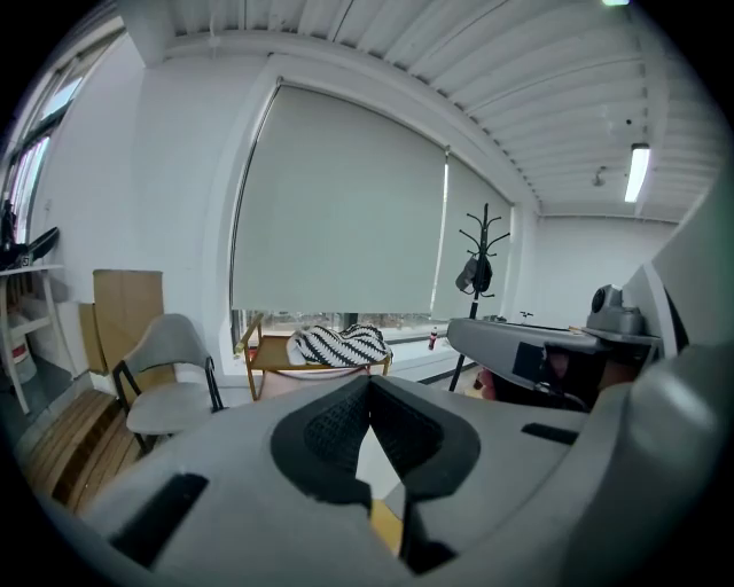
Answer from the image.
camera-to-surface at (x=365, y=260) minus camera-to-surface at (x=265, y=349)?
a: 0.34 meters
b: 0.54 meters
b
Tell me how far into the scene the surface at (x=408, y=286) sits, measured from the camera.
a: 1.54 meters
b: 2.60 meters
a
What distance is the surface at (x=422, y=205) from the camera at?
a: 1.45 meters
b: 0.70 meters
a
